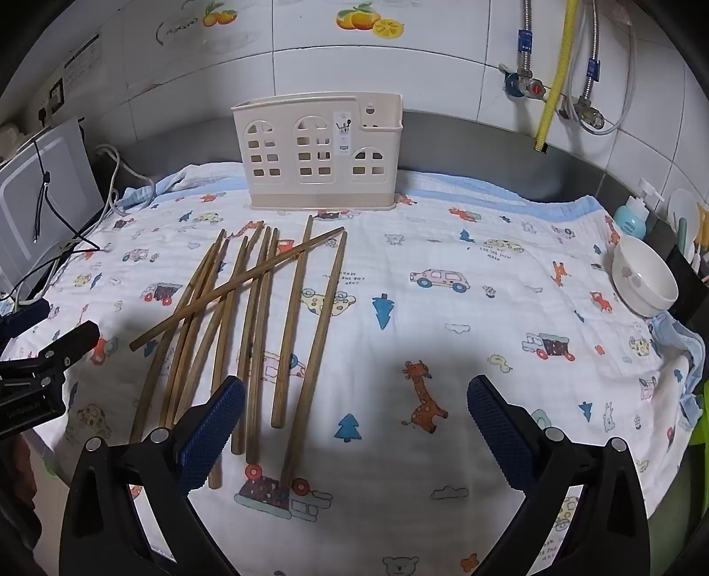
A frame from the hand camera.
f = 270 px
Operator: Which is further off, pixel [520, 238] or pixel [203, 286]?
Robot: Pixel [520, 238].
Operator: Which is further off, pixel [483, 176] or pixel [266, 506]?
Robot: Pixel [483, 176].
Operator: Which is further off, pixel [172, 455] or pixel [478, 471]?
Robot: Pixel [478, 471].
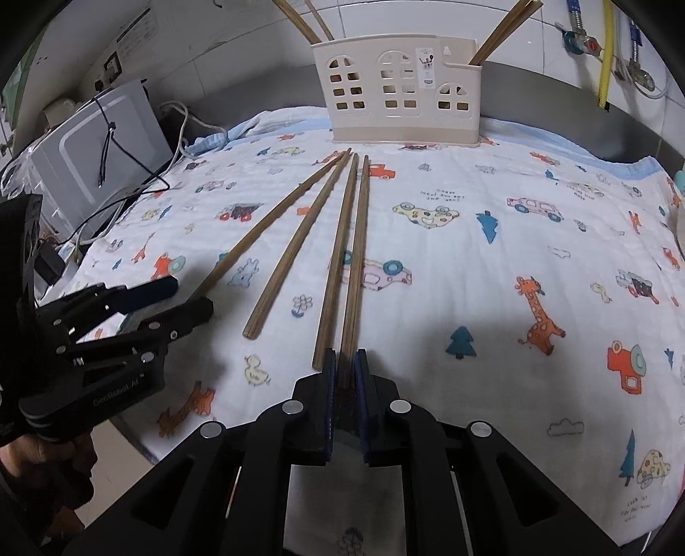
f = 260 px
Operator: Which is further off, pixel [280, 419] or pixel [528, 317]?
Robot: Pixel [528, 317].
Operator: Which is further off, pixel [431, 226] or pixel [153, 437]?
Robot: Pixel [431, 226].
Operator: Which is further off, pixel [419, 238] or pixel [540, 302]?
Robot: Pixel [419, 238].
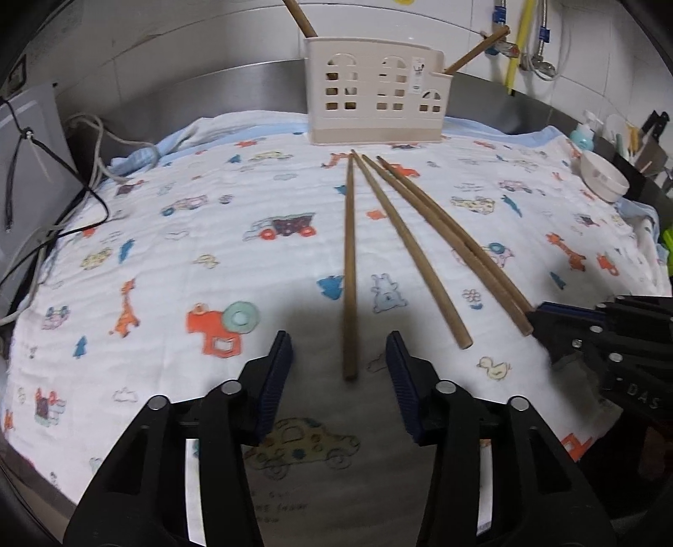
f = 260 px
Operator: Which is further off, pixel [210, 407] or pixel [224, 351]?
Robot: Pixel [224, 351].
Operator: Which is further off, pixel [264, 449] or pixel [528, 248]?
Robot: Pixel [528, 248].
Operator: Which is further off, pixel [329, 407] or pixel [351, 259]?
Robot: Pixel [351, 259].
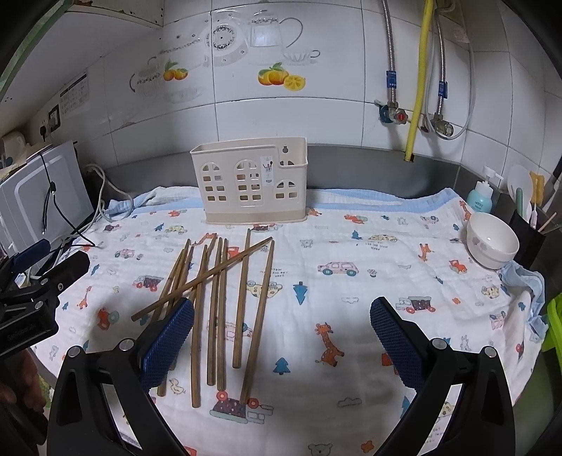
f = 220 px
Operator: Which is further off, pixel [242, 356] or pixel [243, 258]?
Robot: Pixel [243, 258].
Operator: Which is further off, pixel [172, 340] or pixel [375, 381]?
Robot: Pixel [375, 381].
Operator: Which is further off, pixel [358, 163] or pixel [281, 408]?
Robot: Pixel [358, 163].
